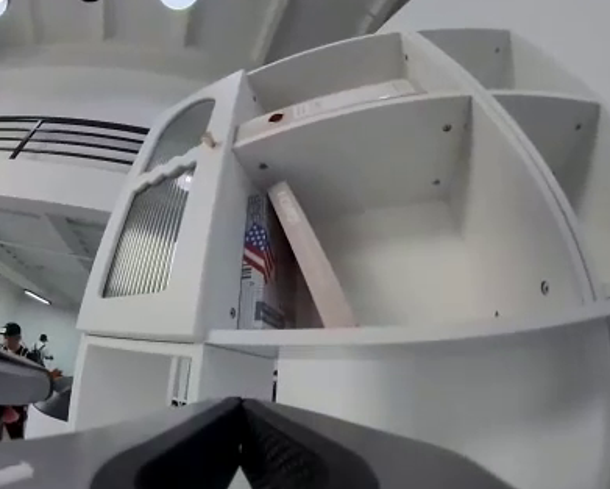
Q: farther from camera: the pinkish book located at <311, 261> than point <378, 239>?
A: No
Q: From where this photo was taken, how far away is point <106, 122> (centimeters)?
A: 214.2 centimeters
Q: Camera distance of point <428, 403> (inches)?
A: 19.6 inches
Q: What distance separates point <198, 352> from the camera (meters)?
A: 0.217 meters
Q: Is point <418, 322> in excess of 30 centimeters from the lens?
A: Yes
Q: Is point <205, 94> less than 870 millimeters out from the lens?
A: Yes
